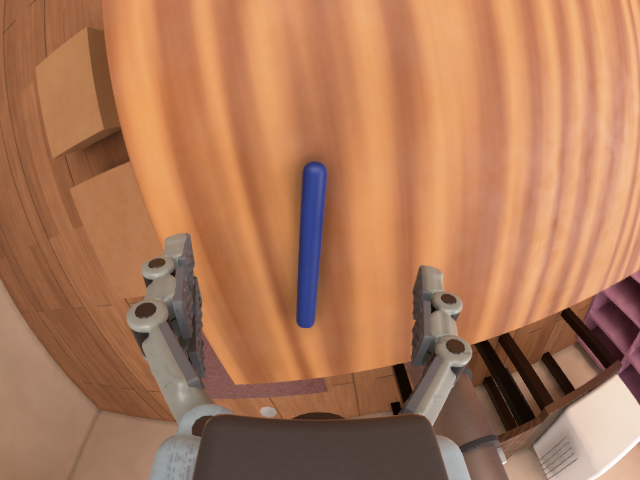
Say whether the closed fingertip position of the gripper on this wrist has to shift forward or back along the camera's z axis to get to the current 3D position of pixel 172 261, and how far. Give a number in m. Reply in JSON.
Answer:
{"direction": "back", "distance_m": 0.039}

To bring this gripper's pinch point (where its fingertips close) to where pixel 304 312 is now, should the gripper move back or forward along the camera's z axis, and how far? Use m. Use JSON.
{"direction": "forward", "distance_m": 0.045}

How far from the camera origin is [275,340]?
220 millimetres

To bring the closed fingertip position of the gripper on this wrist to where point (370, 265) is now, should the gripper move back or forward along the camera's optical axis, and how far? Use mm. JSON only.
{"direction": "forward", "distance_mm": 47}

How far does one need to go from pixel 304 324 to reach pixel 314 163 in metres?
0.11

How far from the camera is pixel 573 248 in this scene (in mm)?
196

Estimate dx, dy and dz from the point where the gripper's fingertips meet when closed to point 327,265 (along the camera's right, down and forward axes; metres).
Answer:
(0.012, -0.002, 0.046)

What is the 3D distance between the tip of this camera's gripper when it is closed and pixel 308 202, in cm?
4.1

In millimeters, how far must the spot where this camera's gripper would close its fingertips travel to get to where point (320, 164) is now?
61

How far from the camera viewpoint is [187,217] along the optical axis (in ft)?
0.56

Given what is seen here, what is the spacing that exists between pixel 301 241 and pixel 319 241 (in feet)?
0.04

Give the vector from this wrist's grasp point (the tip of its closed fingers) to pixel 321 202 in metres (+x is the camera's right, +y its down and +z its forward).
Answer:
(0.008, -0.040, 0.013)

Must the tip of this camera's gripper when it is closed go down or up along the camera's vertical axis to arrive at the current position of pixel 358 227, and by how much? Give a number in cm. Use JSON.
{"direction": "up", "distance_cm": 2.7}

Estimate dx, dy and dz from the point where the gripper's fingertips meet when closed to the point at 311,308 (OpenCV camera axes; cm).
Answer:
(0.1, 2.8, 4.5)

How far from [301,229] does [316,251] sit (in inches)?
0.65

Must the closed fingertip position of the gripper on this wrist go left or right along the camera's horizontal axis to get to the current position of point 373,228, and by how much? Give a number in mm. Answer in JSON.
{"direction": "right", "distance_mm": 41}

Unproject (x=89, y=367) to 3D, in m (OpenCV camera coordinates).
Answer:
(-1.703, 0.942, 1.435)

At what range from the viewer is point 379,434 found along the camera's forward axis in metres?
0.03

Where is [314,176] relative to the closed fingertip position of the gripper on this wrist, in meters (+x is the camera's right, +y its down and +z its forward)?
(0.004, -0.053, 0.004)

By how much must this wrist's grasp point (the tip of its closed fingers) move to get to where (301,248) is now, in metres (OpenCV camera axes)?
(-0.004, -0.014, 0.026)
